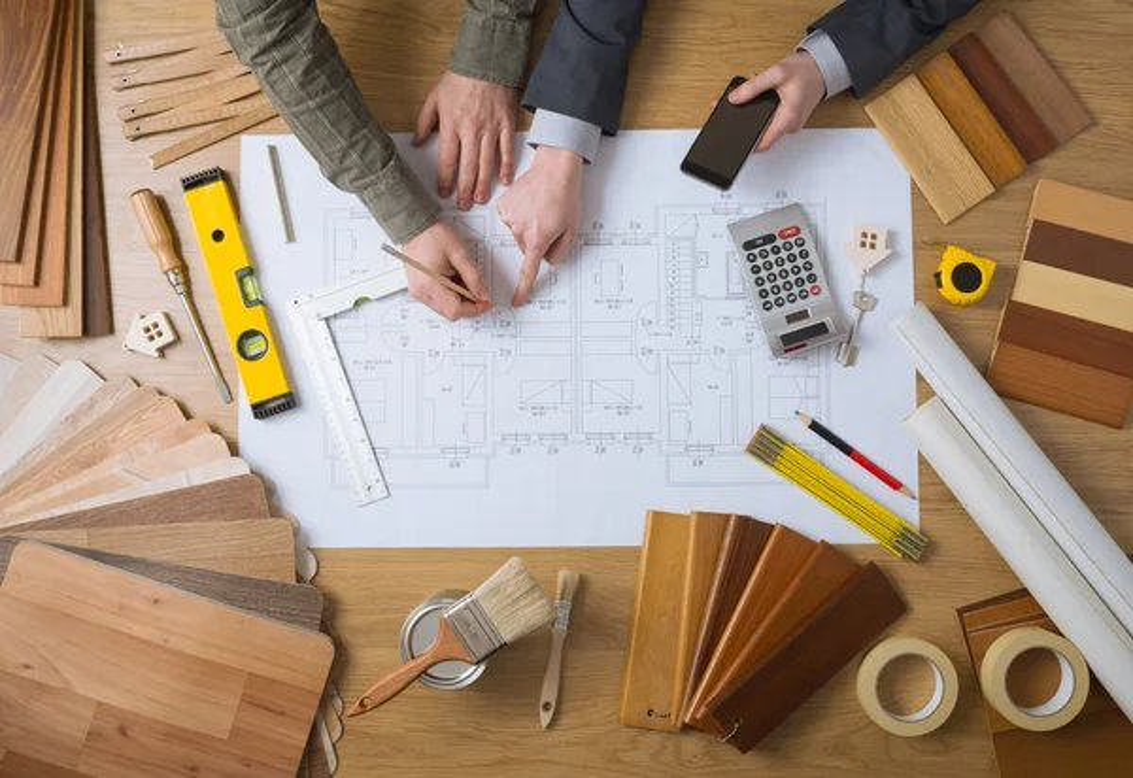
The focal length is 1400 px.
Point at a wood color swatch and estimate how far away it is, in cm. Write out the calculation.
Pixel: (193, 546)
Endpoints: (12, 531), (291, 550)
Size in the image = sqrt((291 - 12)^2 + (550 - 531)^2) = 280 px
Real size ≈ 32.9 cm
Distance = focal length * real size / size in the image = 1400 * 32.9 / 280 = 164.5 cm
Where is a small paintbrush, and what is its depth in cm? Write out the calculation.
Pixel: (473, 629)
Endpoints: (346, 714), (539, 586)
Size in the image = sqrt((539 - 346)^2 + (714 - 586)^2) = 232 px
Real size ≈ 25.8 cm
Distance = focal length * real size / size in the image = 1400 * 25.8 / 232 = 155.7 cm
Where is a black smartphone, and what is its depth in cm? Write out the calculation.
Pixel: (729, 136)
Endpoints: (699, 178), (773, 89)
Size in the image = sqrt((773 - 699)^2 + (178 - 89)^2) = 116 px
Real size ≈ 13.7 cm
Distance = focal length * real size / size in the image = 1400 * 13.7 / 116 = 165.3 cm
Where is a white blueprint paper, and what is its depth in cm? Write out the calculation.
Pixel: (584, 357)
Endpoints: (244, 403), (907, 306)
Size in the image = sqrt((907 - 244)^2 + (403 - 306)^2) = 670 px
Real size ≈ 81.0 cm
Distance = focal length * real size / size in the image = 1400 * 81.0 / 670 = 169.3 cm
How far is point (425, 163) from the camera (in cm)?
170.9
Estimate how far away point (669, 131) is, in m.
1.706
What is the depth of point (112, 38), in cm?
172.0
